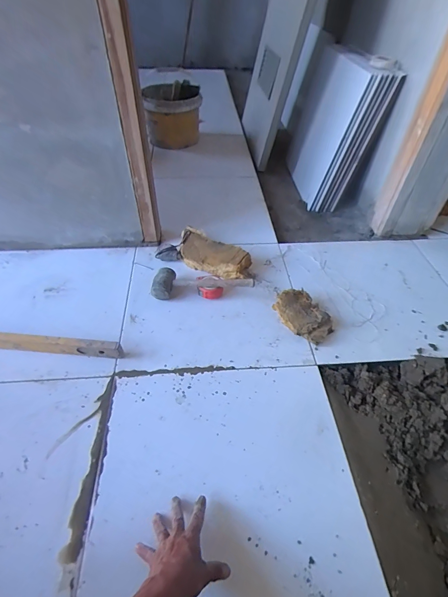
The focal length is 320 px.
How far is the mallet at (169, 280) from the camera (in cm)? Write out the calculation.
Edges: (151, 283), (254, 283)
Actual size ≈ 30.1 cm
Size in pixels = 254 − 151 = 103 px
Depth = focal length × actual size ÷ size in pixels = 320 × 30.1 ÷ 103 = 93.5 cm
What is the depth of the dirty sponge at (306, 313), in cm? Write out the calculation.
Edges: (277, 294), (325, 340)
Actual size ≈ 18.0 cm
Size in pixels = √((325 − 277)² + (340 − 294)²) = 66 px
Depth = focal length × actual size ÷ size in pixels = 320 × 18.0 ÷ 66 = 87.3 cm
